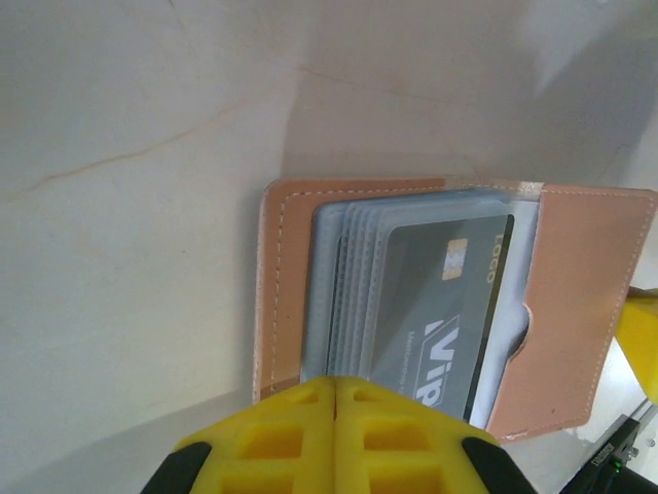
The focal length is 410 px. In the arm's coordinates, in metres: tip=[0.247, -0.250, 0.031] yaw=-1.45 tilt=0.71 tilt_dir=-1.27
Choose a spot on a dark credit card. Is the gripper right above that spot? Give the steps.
Dark credit card: at (437, 310)
Where the gripper would land: (302, 370)
Offset right in the image ≈ 0.028 m
Offset up in the image ≈ 0.015 m
Image right, in the arm's axes = (cos(yaw), sin(yaw)) = (cos(-1.45), sin(-1.45)) = (0.121, -0.993)
Image up, in the arm's axes = (-sin(yaw), cos(yaw)) = (0.993, 0.121)
Move = offset right * image right + offset up * image up = 0.028 * (0.121, -0.993) + 0.015 * (0.993, 0.121) = (0.018, -0.026) m
New position = tip + move = (0.247, -0.250) + (0.018, -0.026) = (0.265, -0.276) m
Length of the move = sqrt(0.018^2 + (-0.026)^2) = 0.032 m
Lined up (within 0.02 m)? 0.032 >= 0.02, so no
